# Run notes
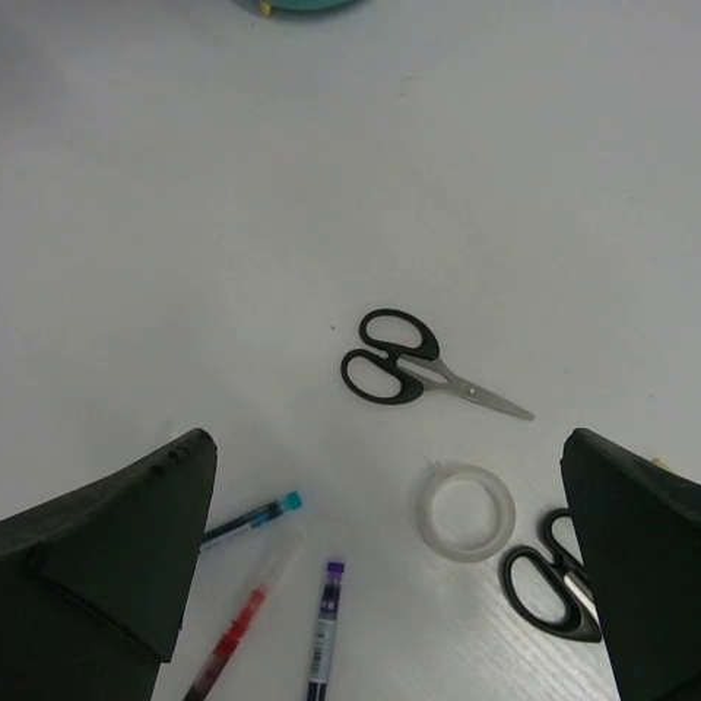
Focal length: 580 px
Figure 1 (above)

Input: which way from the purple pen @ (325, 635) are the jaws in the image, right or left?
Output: right
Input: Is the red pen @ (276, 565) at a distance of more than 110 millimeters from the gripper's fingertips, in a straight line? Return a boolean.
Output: true
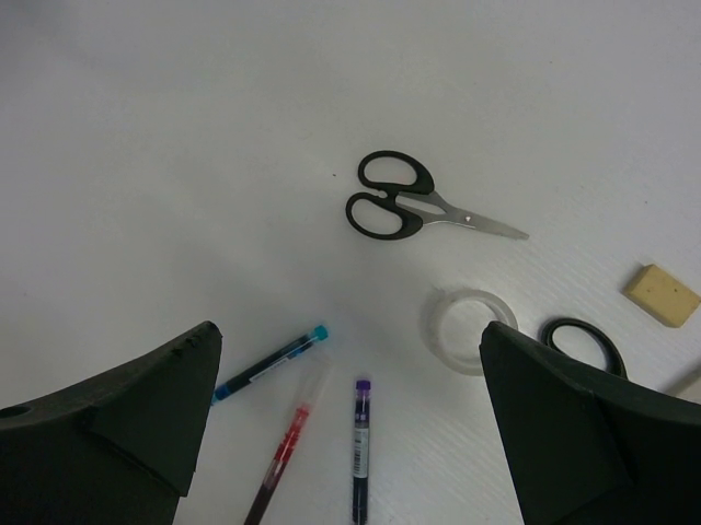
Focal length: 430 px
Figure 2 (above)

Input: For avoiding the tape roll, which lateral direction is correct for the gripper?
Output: left
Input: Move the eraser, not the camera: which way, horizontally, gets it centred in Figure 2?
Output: left
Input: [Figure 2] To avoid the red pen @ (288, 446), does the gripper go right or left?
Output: right
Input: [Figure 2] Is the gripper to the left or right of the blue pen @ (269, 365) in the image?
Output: right
